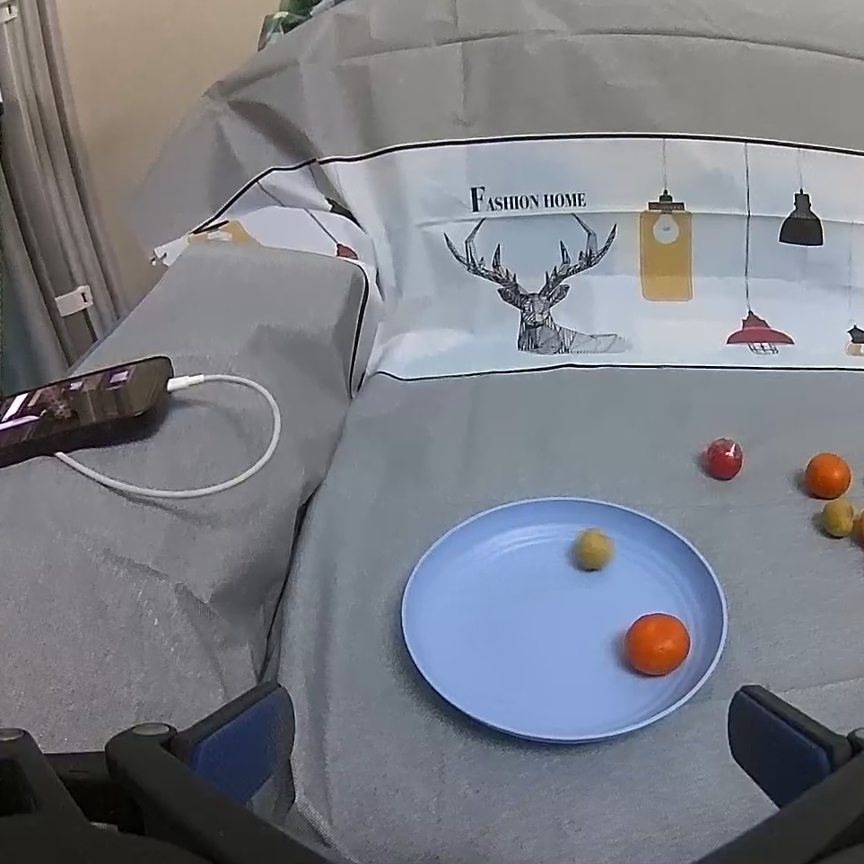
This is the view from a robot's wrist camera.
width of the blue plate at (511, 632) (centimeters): 19.7
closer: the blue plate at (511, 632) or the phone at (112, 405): phone
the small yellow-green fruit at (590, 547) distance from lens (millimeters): 440
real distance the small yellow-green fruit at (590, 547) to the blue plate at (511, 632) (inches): 3.1
